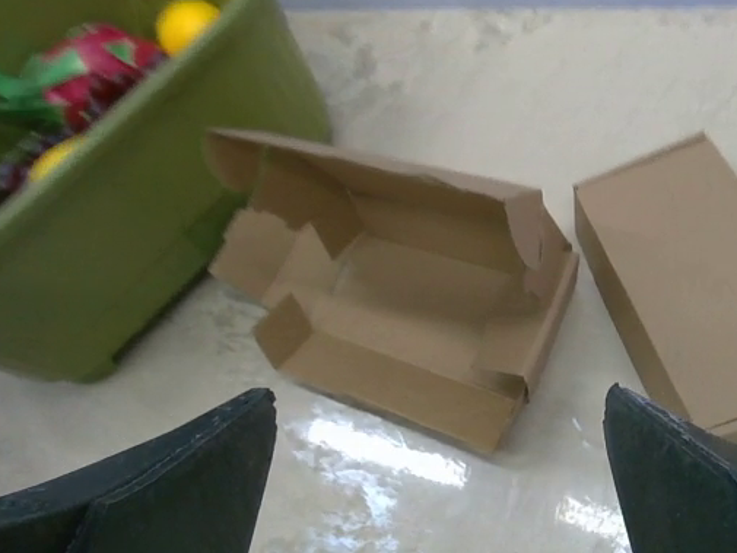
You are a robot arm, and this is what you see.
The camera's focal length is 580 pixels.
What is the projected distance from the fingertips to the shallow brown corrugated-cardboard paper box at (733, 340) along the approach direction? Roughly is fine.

Only counting the approach direction, the shallow brown corrugated-cardboard paper box at (733, 340) is forward of the fingertip plane by 11 centimetres.

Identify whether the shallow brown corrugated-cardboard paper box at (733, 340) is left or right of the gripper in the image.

To bring the tool in line with the shallow brown corrugated-cardboard paper box at (733, 340), nudge it right.

